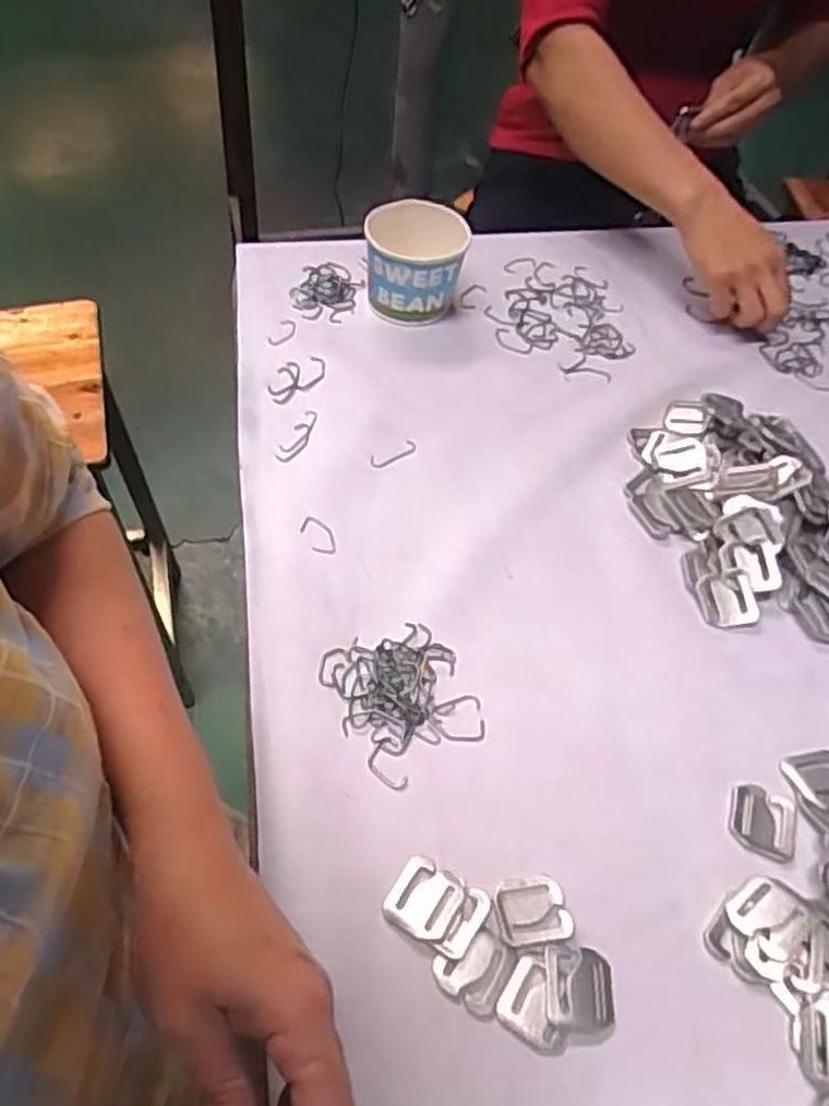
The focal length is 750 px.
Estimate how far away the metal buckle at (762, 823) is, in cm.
44.2
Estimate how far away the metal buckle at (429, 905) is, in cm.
41.4
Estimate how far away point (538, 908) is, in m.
0.409
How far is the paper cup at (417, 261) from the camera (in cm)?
69.1
